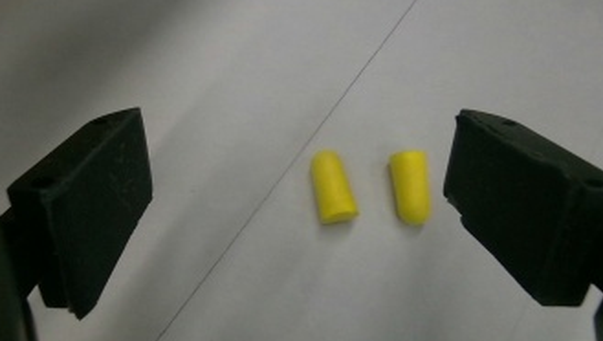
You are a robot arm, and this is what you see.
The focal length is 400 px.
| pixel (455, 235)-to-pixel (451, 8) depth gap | 0.03 meters |
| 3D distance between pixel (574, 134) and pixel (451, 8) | 0.07 meters |
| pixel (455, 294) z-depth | 0.14 meters |
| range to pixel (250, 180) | 0.14 meters |
